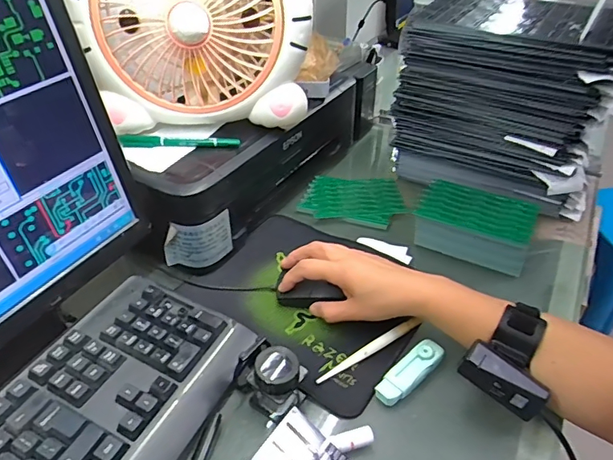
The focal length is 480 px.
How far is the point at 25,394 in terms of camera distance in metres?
0.394

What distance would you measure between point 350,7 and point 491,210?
1.314 metres

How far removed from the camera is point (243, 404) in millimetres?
434

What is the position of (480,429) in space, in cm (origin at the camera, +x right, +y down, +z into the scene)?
(15.2, 17.4, 41.5)

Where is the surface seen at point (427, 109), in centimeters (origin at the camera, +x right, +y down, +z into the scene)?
(16.4, -16.3, 64.6)

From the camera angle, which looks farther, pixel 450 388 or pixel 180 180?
pixel 180 180

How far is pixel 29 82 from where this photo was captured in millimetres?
385

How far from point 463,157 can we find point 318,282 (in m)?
0.299

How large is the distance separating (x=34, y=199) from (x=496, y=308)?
16.48 inches

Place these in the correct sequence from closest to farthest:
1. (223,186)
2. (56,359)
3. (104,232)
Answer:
1. (56,359)
2. (104,232)
3. (223,186)

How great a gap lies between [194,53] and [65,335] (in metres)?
0.314

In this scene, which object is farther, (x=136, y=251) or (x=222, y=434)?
(x=136, y=251)

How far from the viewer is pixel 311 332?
19.28 inches

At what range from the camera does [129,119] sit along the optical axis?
0.546m

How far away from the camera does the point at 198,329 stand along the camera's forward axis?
0.459 metres

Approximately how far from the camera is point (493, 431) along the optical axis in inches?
16.22

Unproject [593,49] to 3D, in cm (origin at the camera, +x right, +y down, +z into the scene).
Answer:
(30.5, -19.2, 50.5)

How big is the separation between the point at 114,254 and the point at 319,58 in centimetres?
39.6

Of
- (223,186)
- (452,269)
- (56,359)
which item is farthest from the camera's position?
(452,269)

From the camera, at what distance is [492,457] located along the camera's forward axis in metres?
0.397

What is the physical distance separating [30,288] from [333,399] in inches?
11.19

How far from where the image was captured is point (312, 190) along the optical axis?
0.683 meters

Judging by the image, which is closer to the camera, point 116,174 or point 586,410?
point 586,410
